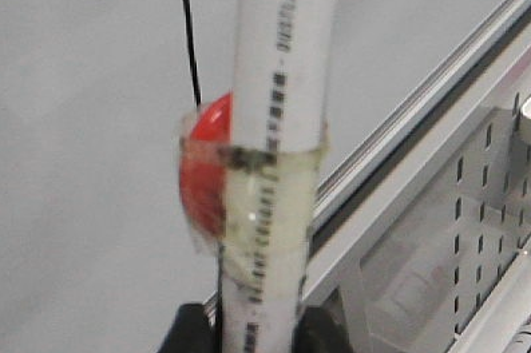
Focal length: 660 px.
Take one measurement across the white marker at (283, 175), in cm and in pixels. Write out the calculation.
True size ≈ 1.4 cm
Edge pixels: (227, 171), (317, 179)
Size in pixels = √((317 − 227)² + (179 − 171)²) = 90 px
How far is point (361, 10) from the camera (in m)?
0.286
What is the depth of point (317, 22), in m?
0.092
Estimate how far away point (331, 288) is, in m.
0.354
